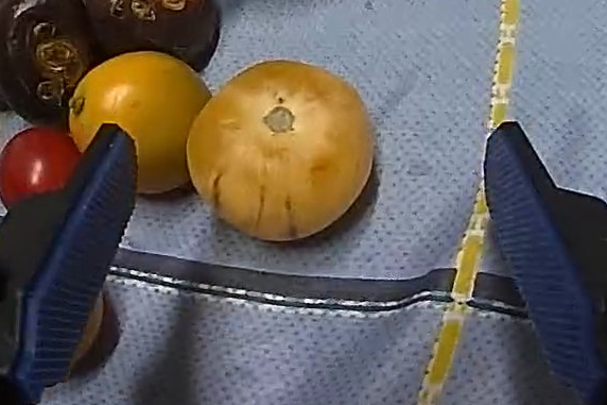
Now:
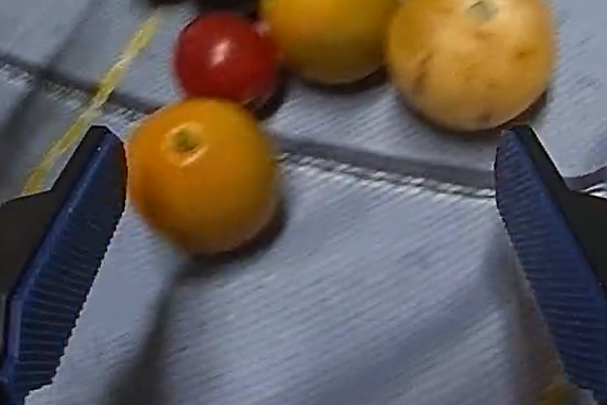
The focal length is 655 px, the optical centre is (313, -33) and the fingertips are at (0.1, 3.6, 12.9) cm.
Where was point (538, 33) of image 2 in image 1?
[338, 140]
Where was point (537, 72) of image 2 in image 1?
[342, 181]
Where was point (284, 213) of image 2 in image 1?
[117, 327]
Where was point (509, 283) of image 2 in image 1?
[337, 397]
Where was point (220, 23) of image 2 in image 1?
[37, 139]
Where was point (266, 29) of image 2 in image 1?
[78, 143]
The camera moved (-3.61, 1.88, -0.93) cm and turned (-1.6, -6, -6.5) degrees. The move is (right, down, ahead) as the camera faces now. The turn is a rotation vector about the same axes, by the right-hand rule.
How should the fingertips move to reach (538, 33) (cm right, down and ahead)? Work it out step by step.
In image 1: (338, 140)
Lens distortion: small
With the camera's turn undone = (338, 140) rotated by (1.6, 6, 6.5) degrees = (388, 127)
Disparity in x = 388 − 538 = -150 px
Pixels from centre = 388 − 313 = 75 px
Depth = (focal length × move right − pixels from centre × move ahead) / disparity = (655 × (-3.61) − 75 × (-0.93)) / (-150) = (-2364.55 − (-69.75)) / (-150) = -2294.8 / (-150) = 15.3 cm
Right of the camera ≈ 5.5 cm
Down from the camera ≈ 1.6 cm
From the fingertips = (right, down, depth) − fingertips = (5.5, 1.6, 15.3) − (0.1, 3.6, 12.9) = (5.4, -2.0, 2.4) cm
Between the fingers? no
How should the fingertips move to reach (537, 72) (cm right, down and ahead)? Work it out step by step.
In image 1: (342, 181)
Lens distortion: large, but it mostly cancels out here
With the camera's turn undone = (342, 181) rotated by (1.6, 6, 6.5) degrees = (387, 168)
Disparity in x = 387 − 537 = -150 px
Pixels from centre = 387 − 313 = 74 px
Depth = (focal length × move right − pixels from centre × move ahead) / disparity = (655 × (-3.61) − 74 × (-0.93)) / (-150) = (-2364.55 − (-68.82)) / (-150) = -2295.73 / (-150) = 15.3 cm
Right of the camera ≈ 5.5 cm
Down from the camera ≈ 2.6 cm
From the fingertips = (right, down, depth) − fingertips = (5.5, 2.6, 15.3) − (0.1, 3.6, 12.9) = (5.4, -1.0, 2.4) cm
Between the fingers? no
